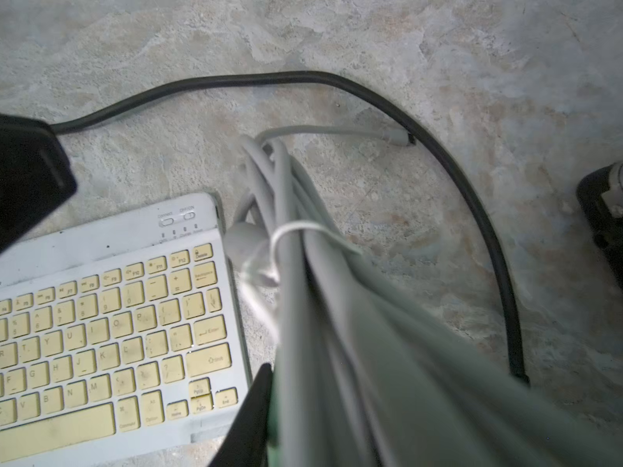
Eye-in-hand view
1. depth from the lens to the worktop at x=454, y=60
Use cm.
It's about 18.9 cm away.
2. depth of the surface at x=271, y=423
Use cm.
It's about 6.6 cm away.
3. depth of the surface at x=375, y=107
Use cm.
It's about 18.8 cm away.
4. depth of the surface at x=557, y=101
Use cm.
It's about 18.0 cm away.
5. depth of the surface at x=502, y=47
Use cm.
It's about 18.8 cm away.
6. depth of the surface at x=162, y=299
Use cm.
It's about 17.9 cm away.
